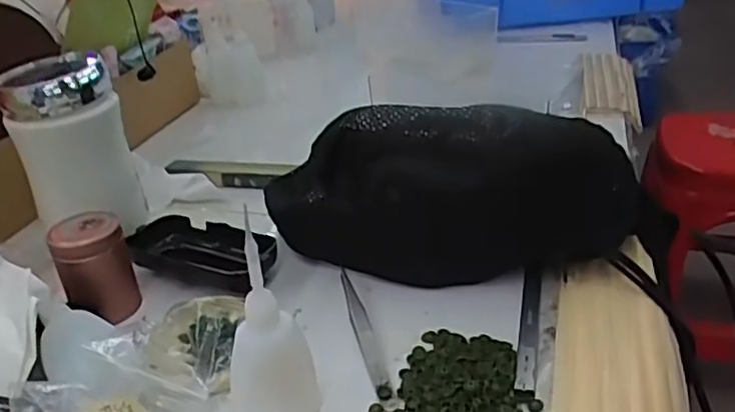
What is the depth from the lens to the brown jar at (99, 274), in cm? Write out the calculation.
Edge pixels: (77, 214), (113, 324)
Actual size across the line of sight ≈ 7.6 cm
Apparent size = sqrt((113 - 77)^2 + (324 - 214)^2) = 116 px
Focal length ≈ 670 px
Depth = focal length * actual size / apparent size = 670 * 7.6 / 116 = 43.9 cm
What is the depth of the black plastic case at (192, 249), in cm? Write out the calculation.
Edge pixels: (127, 237), (272, 266)
Actual size across the line of sight ≈ 10.7 cm
Apparent size = sqrt((272 - 127)^2 + (266 - 237)^2) = 148 px
Depth = focal length * actual size / apparent size = 670 * 10.7 / 148 = 48.4 cm
